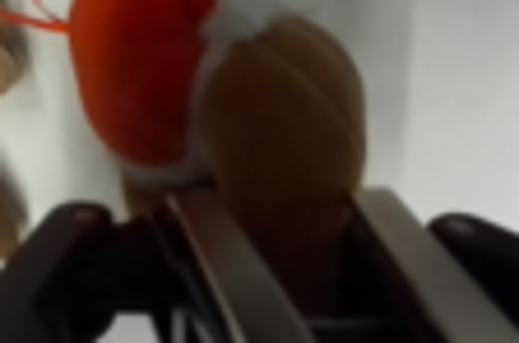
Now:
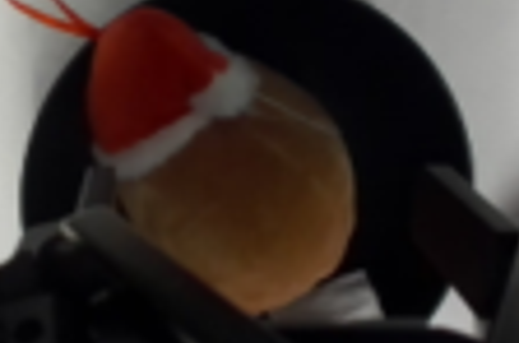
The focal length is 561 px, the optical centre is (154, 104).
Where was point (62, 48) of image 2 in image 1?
out of view
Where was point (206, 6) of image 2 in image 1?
out of view
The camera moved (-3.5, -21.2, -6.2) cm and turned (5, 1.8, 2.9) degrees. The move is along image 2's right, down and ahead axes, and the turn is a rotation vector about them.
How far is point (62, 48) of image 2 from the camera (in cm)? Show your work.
Same point in image 1: out of view, so can't triangulate
Estimated depth ~ 27.3 cm
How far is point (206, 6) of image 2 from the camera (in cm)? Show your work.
Same point in image 1: out of view, so can't triangulate
Estimated depth ~ 22.5 cm
